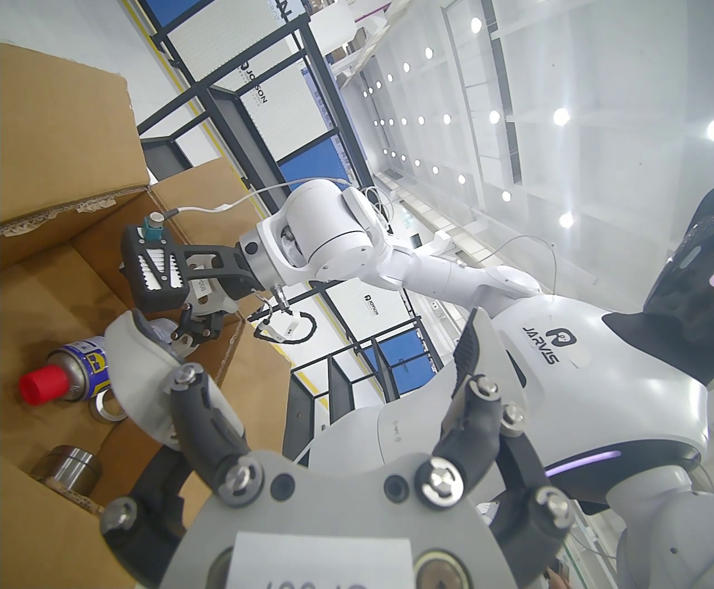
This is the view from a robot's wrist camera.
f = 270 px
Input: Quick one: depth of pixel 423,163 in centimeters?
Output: 707 cm.
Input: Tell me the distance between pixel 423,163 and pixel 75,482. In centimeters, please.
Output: 821 cm.
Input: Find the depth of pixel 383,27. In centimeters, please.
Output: 505 cm.
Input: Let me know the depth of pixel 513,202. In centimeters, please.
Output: 532 cm.
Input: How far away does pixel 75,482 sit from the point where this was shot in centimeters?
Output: 22 cm.
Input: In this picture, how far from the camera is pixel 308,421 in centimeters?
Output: 184 cm.
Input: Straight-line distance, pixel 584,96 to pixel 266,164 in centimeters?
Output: 516 cm.
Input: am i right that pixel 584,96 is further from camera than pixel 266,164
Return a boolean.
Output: True
